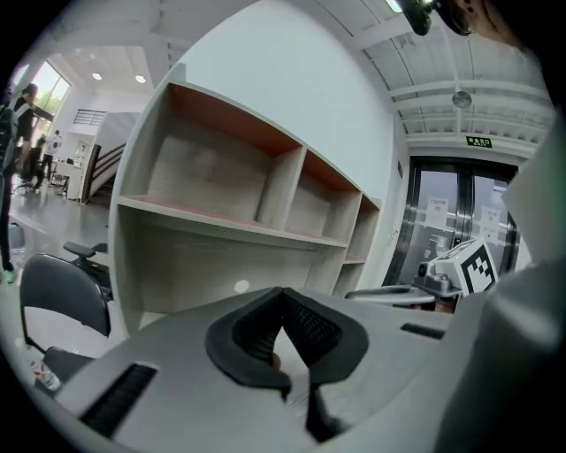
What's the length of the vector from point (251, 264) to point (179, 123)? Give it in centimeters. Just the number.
45.1
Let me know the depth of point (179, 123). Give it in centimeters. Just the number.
22.6
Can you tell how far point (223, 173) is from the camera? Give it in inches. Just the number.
12.7
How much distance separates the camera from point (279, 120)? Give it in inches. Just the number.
14.4
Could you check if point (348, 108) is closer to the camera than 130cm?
yes
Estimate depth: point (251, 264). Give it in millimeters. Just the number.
422
